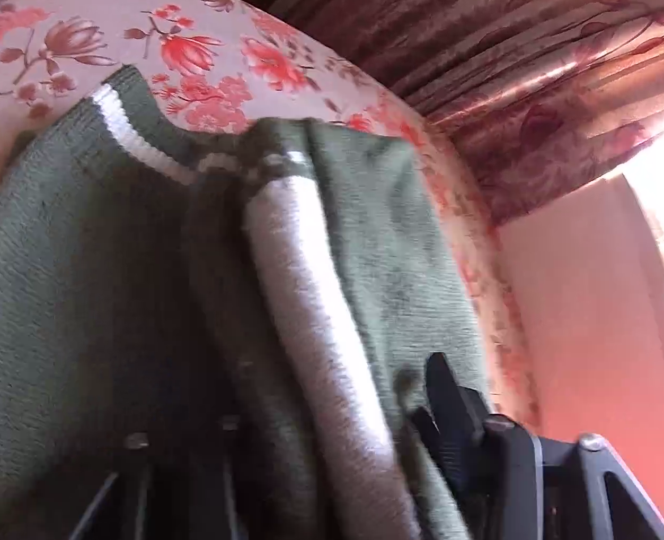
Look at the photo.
Depth of point [252, 290] from the viewer? Reply in plain English.
It's roughly 3.7 inches from the lens.
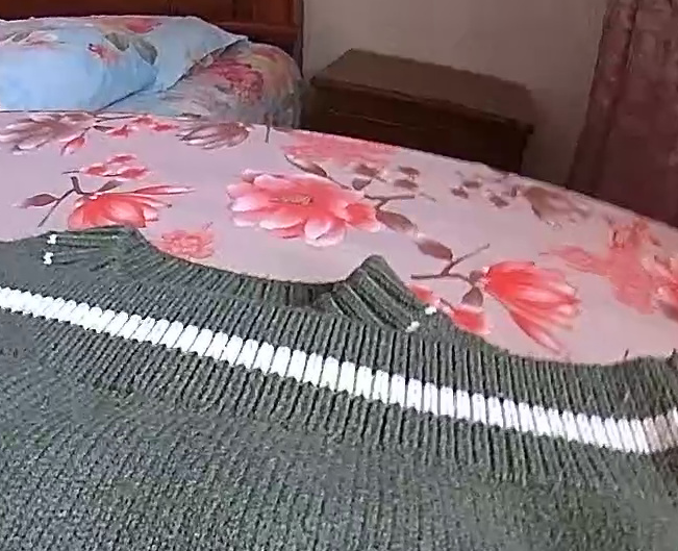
Depth of point [44, 468] from the viewer? Reply in plain English.
It's roughly 5.4 inches from the lens.
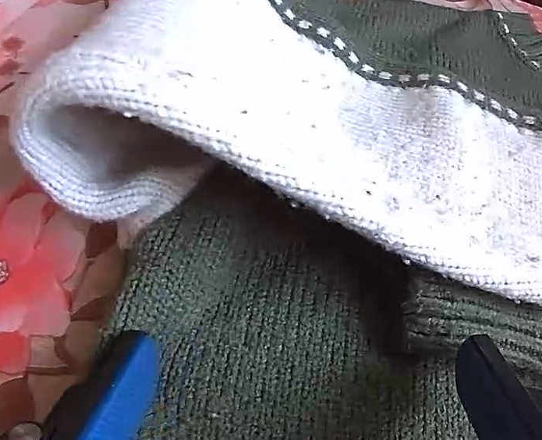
Depth of point [83, 398] from the viewer? Reply in plain English.
It's roughly 3.4 inches from the lens.
